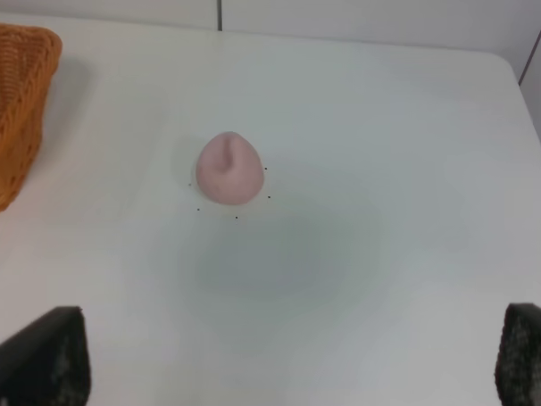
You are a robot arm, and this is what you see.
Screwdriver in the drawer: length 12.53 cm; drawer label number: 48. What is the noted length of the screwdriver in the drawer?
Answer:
12.53 cm
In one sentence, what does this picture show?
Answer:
A pink, rounded, peach-like object sits on a white table, with part of a brown woven basket at the left edge and black gripper fingers in the lower corners.
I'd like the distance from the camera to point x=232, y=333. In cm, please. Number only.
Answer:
41.9
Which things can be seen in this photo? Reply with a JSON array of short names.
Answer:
["pink rounded peach-like object", "brown woven basket", "white table", "black gripper fingers"]
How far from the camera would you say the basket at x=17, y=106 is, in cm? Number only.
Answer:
45.2
